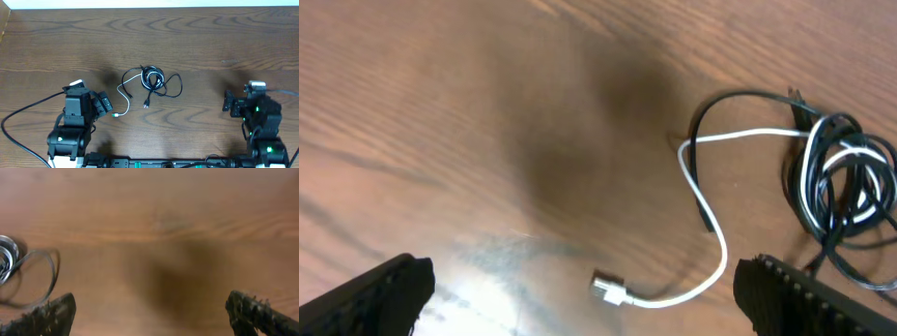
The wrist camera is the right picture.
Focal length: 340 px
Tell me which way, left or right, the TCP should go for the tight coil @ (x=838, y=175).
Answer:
Easy: right.
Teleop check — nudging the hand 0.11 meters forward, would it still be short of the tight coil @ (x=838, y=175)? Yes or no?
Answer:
Yes
